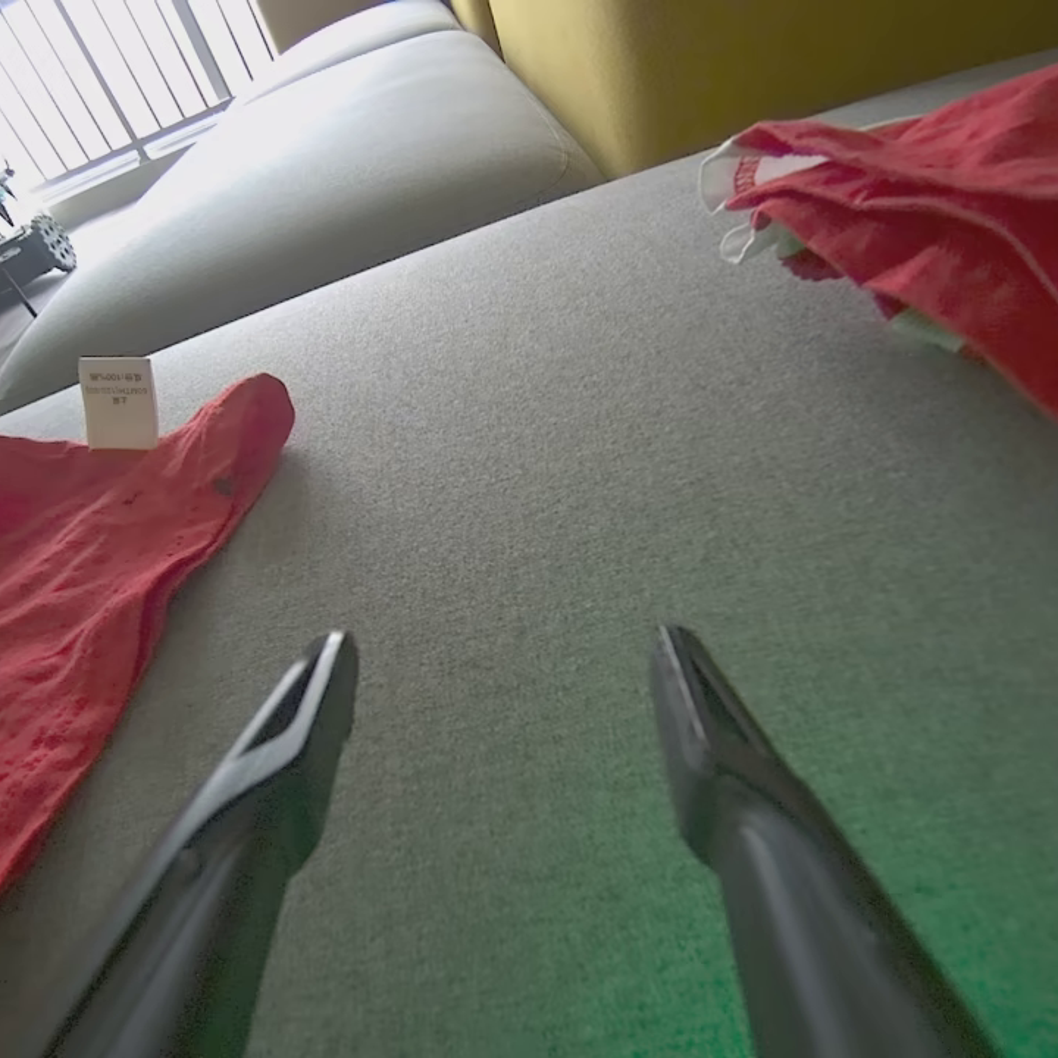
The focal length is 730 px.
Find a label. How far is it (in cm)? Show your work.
Location: (113, 376)
Edges: (119, 357), (119, 447)
Apparent size = 447 - 357 = 90 px
Actual size ≈ 3.0 cm
Depth = focal length × actual size / apparent size = 730 × 3.0 / 90 = 24.3 cm
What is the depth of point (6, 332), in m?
2.10
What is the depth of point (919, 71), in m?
0.43
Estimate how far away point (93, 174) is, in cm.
295.0
